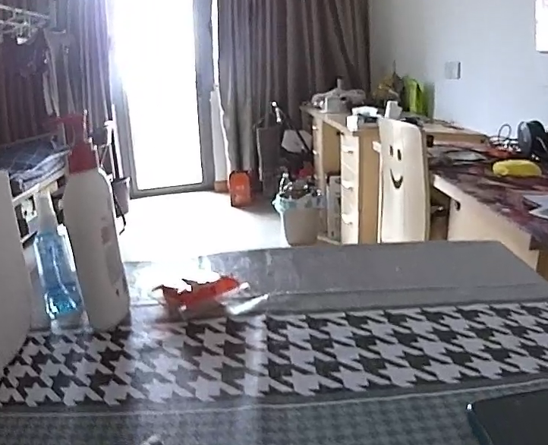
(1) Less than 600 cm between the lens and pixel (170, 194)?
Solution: yes
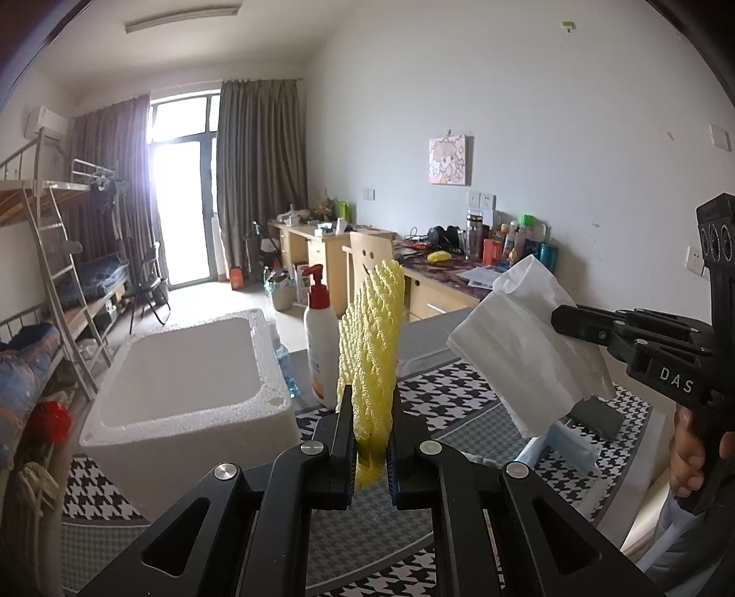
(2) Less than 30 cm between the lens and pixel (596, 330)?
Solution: yes
